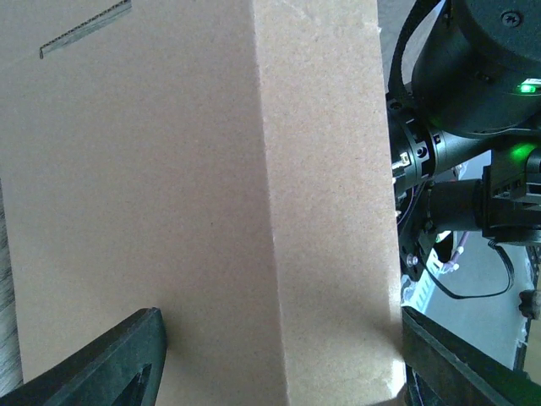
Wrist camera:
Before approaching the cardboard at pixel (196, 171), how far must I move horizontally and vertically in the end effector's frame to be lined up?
21 mm left, then 44 mm up

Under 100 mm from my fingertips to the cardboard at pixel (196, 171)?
Yes

